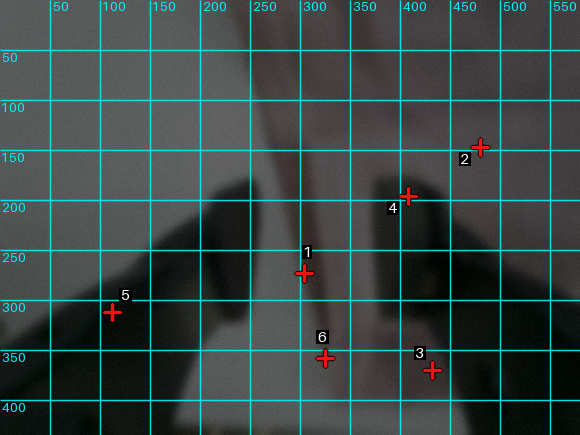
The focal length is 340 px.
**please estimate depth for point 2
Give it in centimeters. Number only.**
16.1

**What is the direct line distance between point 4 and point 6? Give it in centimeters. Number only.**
16.1

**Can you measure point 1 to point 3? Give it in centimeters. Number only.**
9.4

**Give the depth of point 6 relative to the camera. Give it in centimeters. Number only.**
21.6

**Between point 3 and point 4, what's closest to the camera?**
point 4

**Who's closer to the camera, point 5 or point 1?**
point 5

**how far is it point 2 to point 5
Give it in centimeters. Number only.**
16.8

